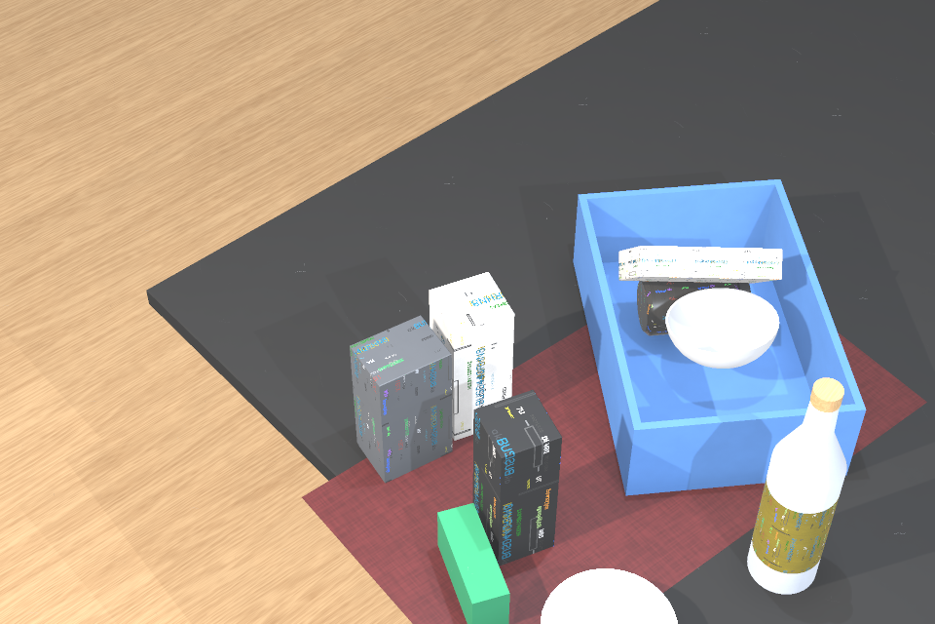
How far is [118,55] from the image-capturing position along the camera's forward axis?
11.173 feet

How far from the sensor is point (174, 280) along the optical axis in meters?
2.019

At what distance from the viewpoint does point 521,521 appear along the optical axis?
1674 millimetres

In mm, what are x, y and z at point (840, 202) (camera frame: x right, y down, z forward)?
(508, -150, 2123)

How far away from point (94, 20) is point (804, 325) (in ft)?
6.993

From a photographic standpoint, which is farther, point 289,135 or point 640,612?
point 289,135

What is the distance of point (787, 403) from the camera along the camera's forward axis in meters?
1.877

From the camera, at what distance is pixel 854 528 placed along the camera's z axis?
175.6 centimetres

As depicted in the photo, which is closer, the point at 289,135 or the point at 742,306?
the point at 742,306

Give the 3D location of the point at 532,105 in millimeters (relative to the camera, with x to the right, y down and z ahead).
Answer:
(94, -299, 2261)

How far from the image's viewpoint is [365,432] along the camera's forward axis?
1785 mm

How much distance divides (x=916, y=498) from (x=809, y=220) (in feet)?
1.519

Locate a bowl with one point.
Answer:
(722, 327)

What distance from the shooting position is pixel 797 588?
1.691 metres

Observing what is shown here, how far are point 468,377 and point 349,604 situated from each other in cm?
81.2

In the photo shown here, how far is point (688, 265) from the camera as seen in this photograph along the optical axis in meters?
1.807

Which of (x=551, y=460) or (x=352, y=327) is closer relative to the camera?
(x=551, y=460)

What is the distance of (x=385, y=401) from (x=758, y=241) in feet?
2.020
